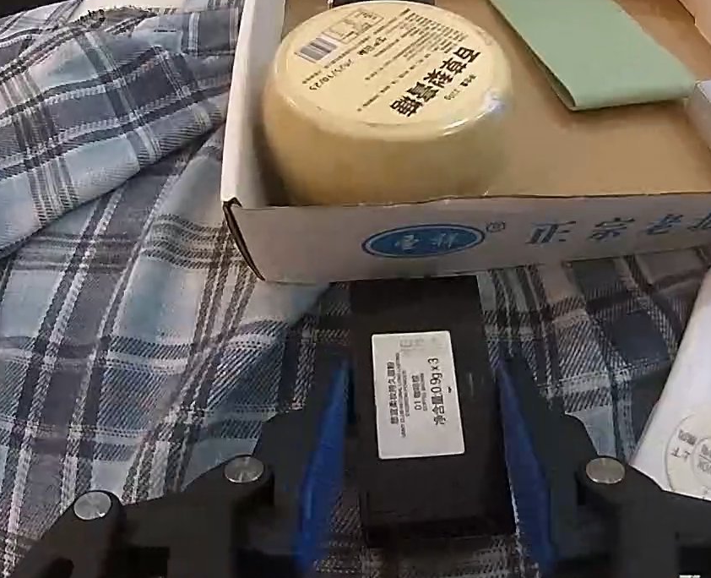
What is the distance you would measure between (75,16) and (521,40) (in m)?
0.262

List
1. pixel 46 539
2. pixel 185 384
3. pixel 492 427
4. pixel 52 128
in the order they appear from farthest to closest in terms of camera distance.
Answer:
pixel 52 128 > pixel 185 384 > pixel 492 427 > pixel 46 539

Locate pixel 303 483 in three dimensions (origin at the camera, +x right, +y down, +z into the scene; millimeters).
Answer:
(-9, 32, 82)

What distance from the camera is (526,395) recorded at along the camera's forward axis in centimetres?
10.0

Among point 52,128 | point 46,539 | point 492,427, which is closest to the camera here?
point 46,539

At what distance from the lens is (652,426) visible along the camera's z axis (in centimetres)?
11.1

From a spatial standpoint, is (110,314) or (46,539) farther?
(110,314)

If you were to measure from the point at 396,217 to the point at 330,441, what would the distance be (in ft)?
0.174

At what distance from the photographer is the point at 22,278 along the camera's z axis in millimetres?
157

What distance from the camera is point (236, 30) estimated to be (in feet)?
0.702

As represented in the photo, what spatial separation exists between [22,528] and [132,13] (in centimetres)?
22.8

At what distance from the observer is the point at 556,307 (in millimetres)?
142

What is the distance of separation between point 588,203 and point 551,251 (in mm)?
24

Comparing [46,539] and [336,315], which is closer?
[46,539]

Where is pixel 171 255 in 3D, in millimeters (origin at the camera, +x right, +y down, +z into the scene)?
(-58, -9, 156)

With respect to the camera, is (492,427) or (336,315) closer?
(492,427)

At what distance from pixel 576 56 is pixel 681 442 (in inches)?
6.37

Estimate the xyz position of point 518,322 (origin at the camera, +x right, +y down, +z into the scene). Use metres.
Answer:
(0.046, 0.010, 0.142)

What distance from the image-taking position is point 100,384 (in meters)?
0.136

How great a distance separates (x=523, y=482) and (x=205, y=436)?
0.078 meters

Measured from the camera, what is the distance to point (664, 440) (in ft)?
0.350

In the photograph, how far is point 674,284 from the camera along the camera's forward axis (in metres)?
0.145

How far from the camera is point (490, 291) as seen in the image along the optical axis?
0.147 m
